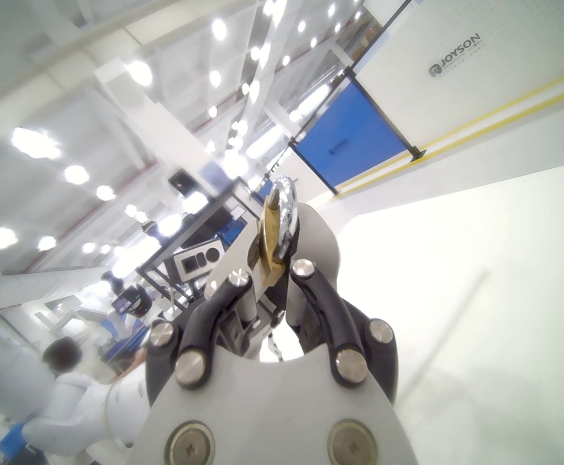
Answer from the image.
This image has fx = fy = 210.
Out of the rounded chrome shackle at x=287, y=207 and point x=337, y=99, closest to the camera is the rounded chrome shackle at x=287, y=207.
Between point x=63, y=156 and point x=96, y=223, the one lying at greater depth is point x=96, y=223.
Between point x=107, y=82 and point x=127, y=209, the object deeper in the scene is point x=127, y=209.
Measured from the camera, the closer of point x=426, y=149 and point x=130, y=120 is point x=426, y=149.
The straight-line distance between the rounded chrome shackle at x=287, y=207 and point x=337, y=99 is 2.7 m.
